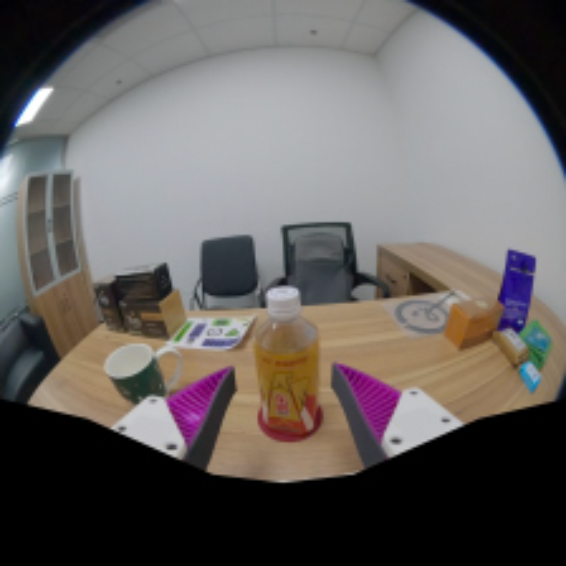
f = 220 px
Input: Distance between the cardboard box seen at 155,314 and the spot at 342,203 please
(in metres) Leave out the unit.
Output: 1.46
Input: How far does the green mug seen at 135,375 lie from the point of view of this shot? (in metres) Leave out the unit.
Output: 0.21
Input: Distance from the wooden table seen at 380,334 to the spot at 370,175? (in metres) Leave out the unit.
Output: 1.45
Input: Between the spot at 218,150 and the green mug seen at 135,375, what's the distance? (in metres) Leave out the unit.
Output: 1.62
